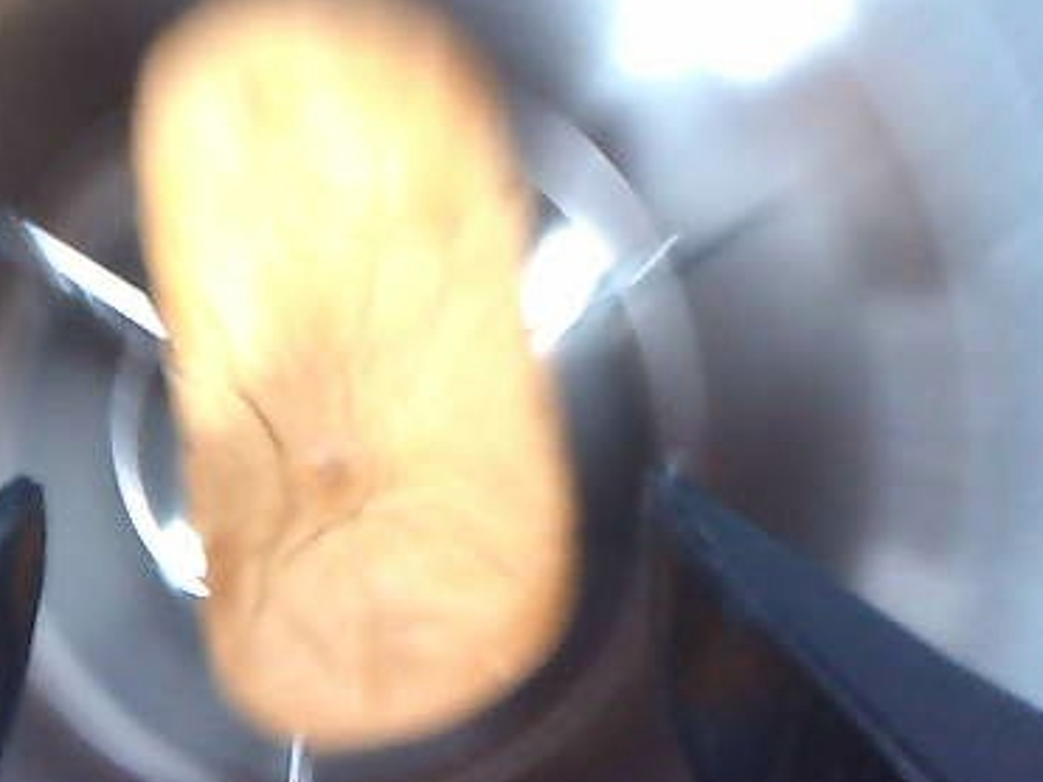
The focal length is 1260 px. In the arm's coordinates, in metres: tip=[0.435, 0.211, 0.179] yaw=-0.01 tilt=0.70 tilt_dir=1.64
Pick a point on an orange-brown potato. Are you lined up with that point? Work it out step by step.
Orange-brown potato: pixel (361, 355)
Going straight down, the gripper lands at: (355, 528)
Offset right in the picture ≈ 0.001 m
Offset up in the picture ≈ 0.018 m
Picture right, in the arm's axes = (cos(yaw), sin(yaw)) = (cos(-0.01), sin(-0.01)) = (1.000, -0.010)
Picture up, in the arm's axes = (-sin(yaw), cos(yaw)) = (0.010, 1.000)
Move = offset right * picture right + offset up * picture up = 0.001 * (1.000, -0.010) + 0.018 * (0.010, 1.000) = (0.001, 0.018) m
New position = tip + move = (0.435, 0.211) + (0.001, 0.018) = (0.436, 0.229) m
Length of the move = sqrt(0.001^2 + 0.018^2) = 0.018 m
Lined up (within 0.02 m)? 0.018 < 0.02, so yes
